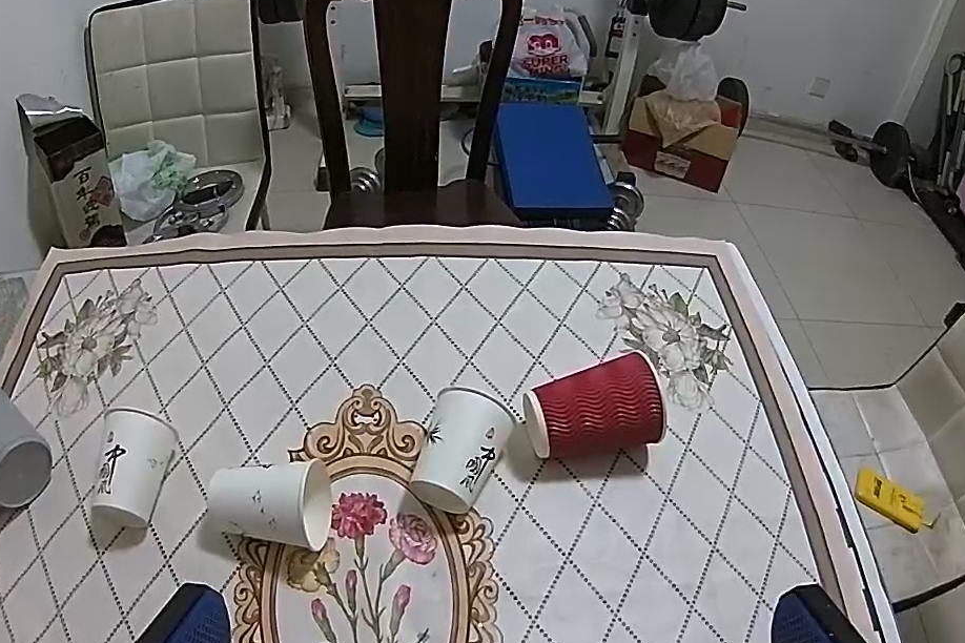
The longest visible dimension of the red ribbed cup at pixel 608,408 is 12 cm.
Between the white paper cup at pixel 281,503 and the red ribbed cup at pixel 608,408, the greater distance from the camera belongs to the red ribbed cup.
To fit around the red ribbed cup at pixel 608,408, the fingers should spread 7 cm.
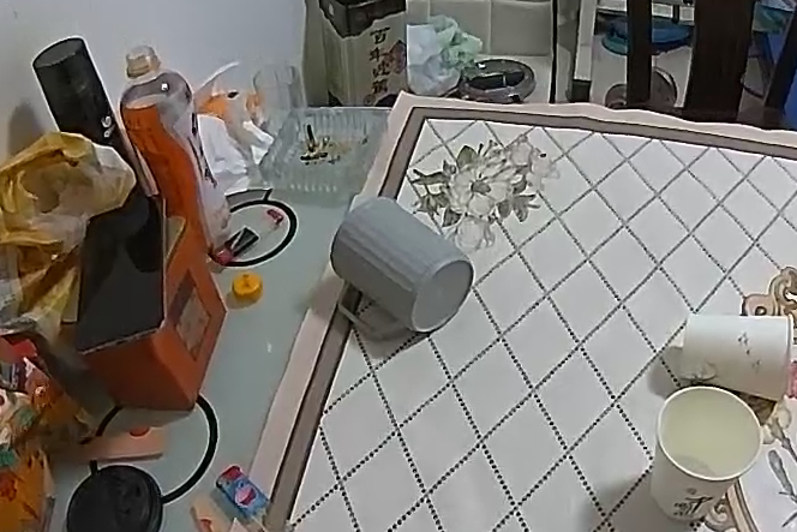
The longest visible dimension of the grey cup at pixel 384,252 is 12 cm.
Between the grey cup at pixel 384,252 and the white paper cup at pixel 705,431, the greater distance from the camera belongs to the grey cup.
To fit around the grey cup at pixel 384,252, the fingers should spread 8 cm.
